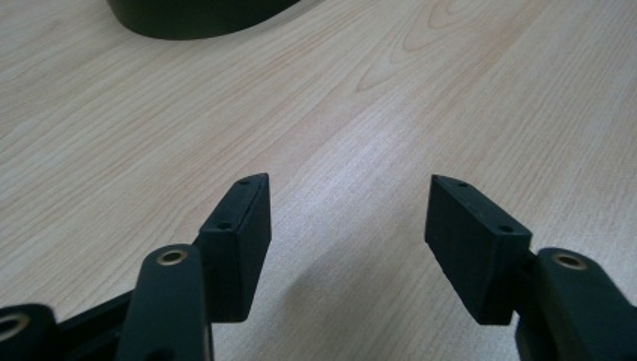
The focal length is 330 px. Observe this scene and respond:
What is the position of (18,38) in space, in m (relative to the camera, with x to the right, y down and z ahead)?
(-0.211, -0.100, 0.228)

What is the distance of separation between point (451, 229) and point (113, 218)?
13.5 centimetres

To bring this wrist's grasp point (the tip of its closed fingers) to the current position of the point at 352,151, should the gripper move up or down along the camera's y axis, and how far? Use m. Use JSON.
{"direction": "up", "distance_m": 0.020}

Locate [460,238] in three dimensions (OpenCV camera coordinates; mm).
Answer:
(36, 15, 81)

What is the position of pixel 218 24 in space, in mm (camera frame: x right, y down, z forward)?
(-64, -101, 211)

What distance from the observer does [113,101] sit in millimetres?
184

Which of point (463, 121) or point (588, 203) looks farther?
point (463, 121)

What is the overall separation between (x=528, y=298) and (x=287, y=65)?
17.0 centimetres

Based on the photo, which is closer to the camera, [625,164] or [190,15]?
[625,164]

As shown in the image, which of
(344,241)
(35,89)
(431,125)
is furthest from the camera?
(35,89)

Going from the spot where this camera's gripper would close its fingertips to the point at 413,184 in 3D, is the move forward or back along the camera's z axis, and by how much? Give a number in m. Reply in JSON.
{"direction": "forward", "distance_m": 0.029}

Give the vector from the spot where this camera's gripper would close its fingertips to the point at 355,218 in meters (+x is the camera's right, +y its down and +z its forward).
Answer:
(0.005, 0.009, 0.022)

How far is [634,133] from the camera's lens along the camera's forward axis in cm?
15.1

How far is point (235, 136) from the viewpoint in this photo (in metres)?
0.164

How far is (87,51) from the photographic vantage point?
21.5cm

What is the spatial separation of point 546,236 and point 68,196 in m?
0.205

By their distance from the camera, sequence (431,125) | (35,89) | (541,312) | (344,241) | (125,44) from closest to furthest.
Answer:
1. (541,312)
2. (344,241)
3. (431,125)
4. (35,89)
5. (125,44)

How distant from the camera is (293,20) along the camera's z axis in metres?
0.224

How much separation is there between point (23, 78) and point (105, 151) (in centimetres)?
9.8

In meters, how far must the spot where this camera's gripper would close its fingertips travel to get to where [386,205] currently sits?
0.031

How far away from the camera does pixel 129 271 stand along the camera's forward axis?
12.6 cm

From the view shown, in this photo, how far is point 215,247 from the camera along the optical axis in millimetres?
71

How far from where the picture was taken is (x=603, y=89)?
168mm

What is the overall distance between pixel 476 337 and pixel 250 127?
5.21 inches

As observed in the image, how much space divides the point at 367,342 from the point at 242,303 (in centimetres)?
5.4

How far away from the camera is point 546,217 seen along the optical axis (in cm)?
12.9

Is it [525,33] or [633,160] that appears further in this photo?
[525,33]
